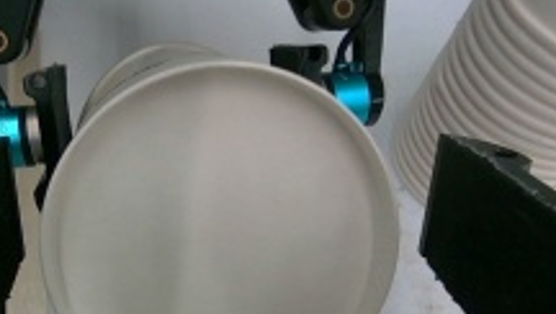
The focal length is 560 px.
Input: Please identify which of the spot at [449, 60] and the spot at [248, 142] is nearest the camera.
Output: In this photo, of the spot at [449, 60] and the spot at [248, 142], the one closer to the camera is the spot at [248, 142].
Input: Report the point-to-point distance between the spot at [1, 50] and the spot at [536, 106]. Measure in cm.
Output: The distance of the spot at [1, 50] from the spot at [536, 106] is about 16.2cm.
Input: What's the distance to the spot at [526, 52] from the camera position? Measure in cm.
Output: The distance between the lens and the spot at [526, 52] is 18.8cm.
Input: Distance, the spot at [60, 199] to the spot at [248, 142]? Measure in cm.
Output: The spot at [60, 199] and the spot at [248, 142] sit about 3.2cm from each other.
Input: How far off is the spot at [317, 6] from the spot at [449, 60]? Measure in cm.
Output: The straight-line distance between the spot at [449, 60] and the spot at [317, 6] is 10.4cm.
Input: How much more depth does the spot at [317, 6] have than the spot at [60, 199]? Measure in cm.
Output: Along the viewing axis, the spot at [317, 6] lies beyond the spot at [60, 199] by 4.9cm.
